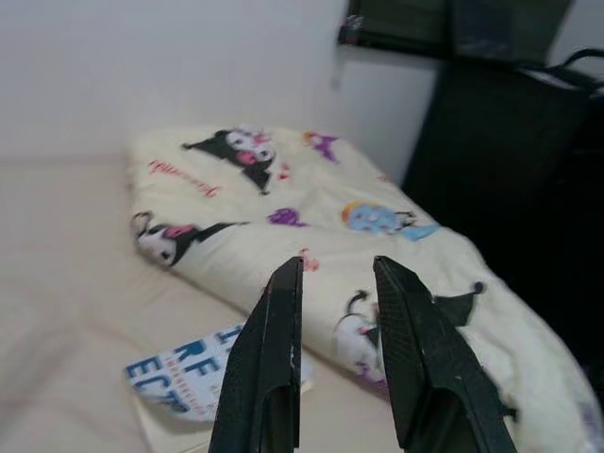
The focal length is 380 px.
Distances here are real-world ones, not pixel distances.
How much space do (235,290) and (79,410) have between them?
0.239 meters

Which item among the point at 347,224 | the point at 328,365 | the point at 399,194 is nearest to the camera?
the point at 328,365

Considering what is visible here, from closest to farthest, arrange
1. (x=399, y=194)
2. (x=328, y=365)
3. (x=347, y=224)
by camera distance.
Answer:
(x=328, y=365) < (x=347, y=224) < (x=399, y=194)

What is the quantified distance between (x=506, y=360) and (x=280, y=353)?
1.680 feet

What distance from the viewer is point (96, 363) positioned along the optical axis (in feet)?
1.595

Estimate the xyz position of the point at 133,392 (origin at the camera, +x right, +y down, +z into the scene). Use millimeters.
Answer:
(-204, 203, 458)

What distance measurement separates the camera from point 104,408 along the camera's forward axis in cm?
44.4

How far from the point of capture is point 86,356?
0.492 meters

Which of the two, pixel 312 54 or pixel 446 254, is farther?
pixel 312 54

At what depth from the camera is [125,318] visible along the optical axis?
0.552 meters

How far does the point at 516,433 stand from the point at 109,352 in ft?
1.697

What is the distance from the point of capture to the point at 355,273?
579mm

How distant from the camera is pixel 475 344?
505 mm

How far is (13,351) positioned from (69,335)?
0.060m

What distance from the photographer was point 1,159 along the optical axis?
2.710 feet

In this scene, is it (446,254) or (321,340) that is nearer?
(321,340)

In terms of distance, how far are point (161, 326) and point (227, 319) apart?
0.312 feet

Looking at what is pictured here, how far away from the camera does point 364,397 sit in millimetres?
521

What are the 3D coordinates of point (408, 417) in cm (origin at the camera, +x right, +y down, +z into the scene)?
(2.1, 4.0, 7.8)

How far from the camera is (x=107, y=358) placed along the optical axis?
0.495 metres

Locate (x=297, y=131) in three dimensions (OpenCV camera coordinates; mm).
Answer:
(-15, -248, 1046)

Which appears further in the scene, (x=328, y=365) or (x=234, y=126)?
(x=234, y=126)

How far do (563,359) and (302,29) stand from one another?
2.861 feet
